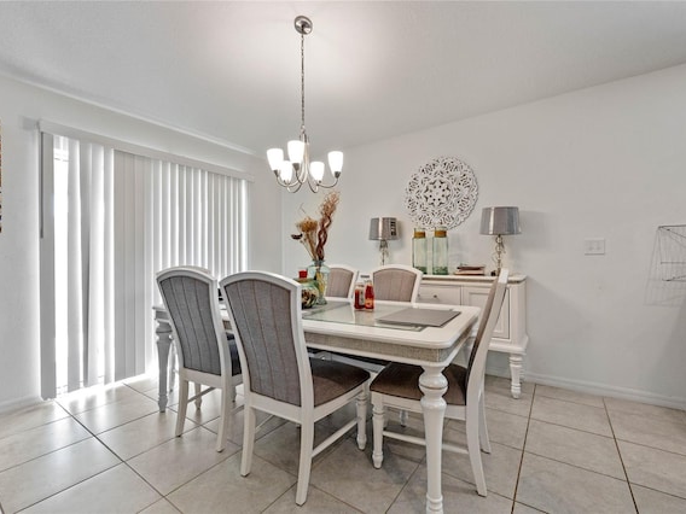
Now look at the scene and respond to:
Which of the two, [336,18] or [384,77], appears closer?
[336,18]

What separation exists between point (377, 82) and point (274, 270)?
8.95ft

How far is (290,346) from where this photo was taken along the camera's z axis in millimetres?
1436

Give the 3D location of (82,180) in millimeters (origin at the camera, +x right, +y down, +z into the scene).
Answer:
(-2071, -610, 2627)

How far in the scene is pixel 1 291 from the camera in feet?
7.58

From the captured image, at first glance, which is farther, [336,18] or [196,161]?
[196,161]

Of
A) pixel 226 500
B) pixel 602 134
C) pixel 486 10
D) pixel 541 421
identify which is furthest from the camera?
pixel 602 134

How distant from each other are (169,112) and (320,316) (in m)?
2.41

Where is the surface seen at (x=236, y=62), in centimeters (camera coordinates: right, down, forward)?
(-71, -130, 220)

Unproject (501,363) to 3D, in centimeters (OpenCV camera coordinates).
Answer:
(142, 96, 296)

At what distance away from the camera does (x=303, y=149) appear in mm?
2055

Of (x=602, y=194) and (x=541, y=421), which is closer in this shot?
(x=541, y=421)

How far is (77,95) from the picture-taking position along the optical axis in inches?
103

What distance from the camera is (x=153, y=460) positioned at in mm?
1775

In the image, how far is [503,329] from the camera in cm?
259

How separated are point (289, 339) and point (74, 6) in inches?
79.7

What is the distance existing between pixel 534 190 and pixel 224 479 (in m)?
3.03

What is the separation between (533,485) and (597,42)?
254cm

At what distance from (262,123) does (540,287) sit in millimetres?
2939

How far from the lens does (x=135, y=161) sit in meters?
2.95

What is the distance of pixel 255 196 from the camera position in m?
4.15

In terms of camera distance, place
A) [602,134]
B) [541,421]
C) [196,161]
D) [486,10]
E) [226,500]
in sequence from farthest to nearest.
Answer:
[196,161]
[602,134]
[541,421]
[486,10]
[226,500]

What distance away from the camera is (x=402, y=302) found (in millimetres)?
2481
